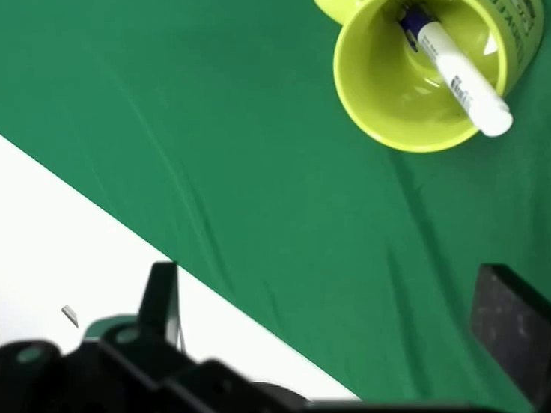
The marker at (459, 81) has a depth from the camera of 272 mm.
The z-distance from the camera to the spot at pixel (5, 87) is 642 mm.
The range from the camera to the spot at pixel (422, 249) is 435 mm.
